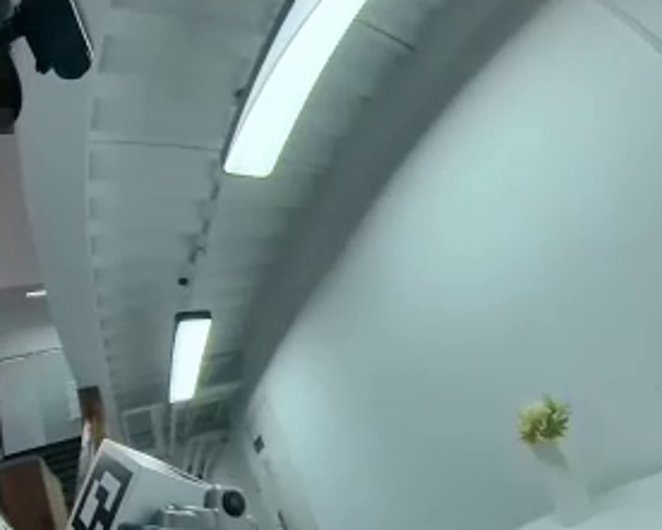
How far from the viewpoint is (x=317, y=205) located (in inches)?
89.10

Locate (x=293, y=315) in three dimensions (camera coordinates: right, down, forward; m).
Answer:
(-0.255, 0.330, 2.507)

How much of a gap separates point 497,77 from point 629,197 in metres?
0.675

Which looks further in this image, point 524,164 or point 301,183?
point 301,183

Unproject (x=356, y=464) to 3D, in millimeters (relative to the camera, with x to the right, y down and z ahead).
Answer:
(103, 1118, 1864)

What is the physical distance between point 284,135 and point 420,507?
169.0 centimetres

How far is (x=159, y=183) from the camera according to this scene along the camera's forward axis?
1914 millimetres

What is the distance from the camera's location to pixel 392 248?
5.485 feet

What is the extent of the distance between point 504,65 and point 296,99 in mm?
726

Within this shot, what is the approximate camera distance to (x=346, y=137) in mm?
2046

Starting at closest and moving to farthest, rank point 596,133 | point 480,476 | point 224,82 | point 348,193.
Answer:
1. point 596,133
2. point 480,476
3. point 224,82
4. point 348,193

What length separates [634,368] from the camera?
0.731m

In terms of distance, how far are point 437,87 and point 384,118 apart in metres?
0.331

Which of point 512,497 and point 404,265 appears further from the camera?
point 404,265

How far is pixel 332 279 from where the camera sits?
209.3 centimetres

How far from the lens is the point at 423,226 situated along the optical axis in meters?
1.505

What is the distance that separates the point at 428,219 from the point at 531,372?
74.7 centimetres

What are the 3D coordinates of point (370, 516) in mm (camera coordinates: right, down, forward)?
(165, 1417, 1733)

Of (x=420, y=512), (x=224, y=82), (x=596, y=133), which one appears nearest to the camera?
(x=596, y=133)

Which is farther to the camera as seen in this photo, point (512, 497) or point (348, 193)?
point (348, 193)

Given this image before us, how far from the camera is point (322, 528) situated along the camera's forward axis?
2.254 metres

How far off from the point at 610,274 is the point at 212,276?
7.633 ft

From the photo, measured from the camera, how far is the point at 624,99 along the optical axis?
2.789 ft
